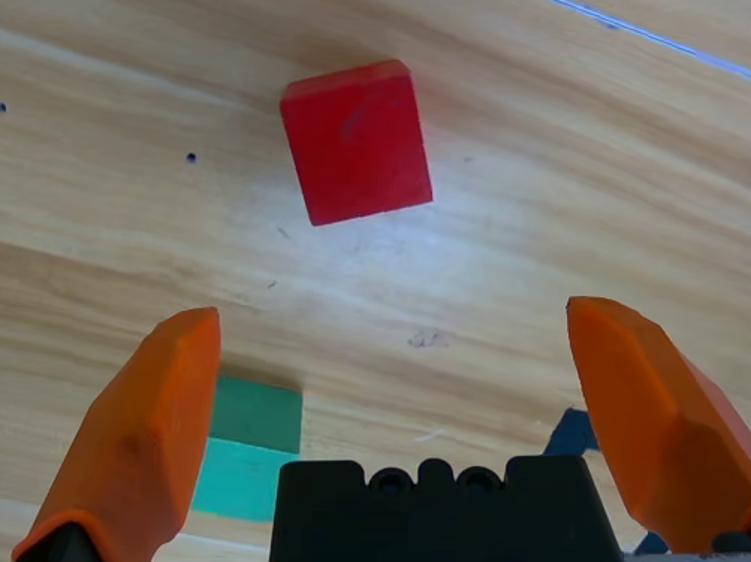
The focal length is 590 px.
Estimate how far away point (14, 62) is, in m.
0.20
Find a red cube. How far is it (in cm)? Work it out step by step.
Location: (355, 144)
Edges: (293, 157), (420, 128)
Span in the image = √((420 - 293)² + (157 - 128)²) = 130 px
Physical span ≈ 3.9 cm
Distance from the camera = focal length × physical span / span in the image = 590 × 3.9 / 130 = 17.7 cm
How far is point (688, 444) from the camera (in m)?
0.09
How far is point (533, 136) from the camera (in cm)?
21.7
